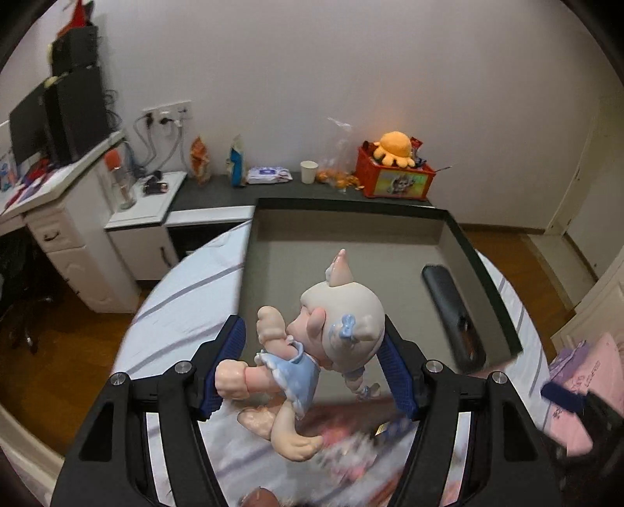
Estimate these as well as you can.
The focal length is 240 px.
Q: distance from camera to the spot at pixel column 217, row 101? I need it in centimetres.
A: 81.9 centimeters
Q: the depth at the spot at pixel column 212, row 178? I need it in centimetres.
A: 103.3 centimeters
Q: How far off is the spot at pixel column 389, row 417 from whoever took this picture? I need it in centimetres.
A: 17.0 centimeters
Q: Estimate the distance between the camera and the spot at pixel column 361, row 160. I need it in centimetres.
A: 104.9 centimeters
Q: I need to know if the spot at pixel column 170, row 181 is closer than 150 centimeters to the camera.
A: Yes
